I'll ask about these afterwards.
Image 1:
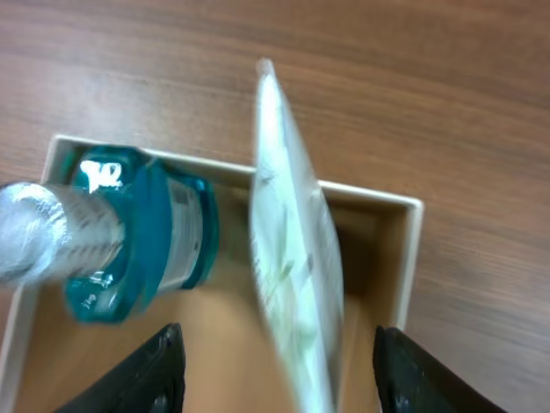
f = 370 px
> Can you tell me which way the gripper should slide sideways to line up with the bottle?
left
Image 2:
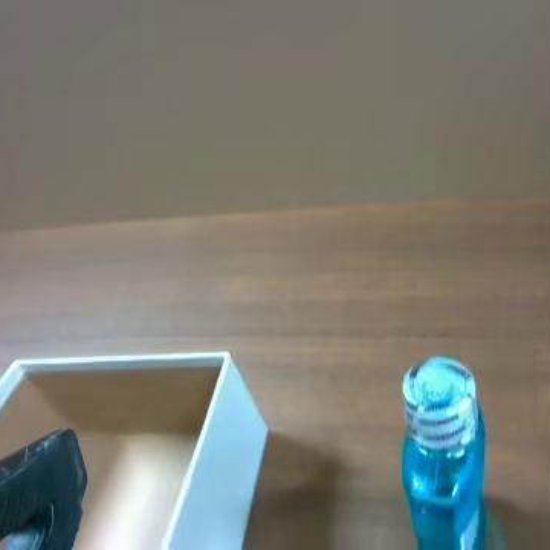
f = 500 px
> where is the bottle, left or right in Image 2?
right
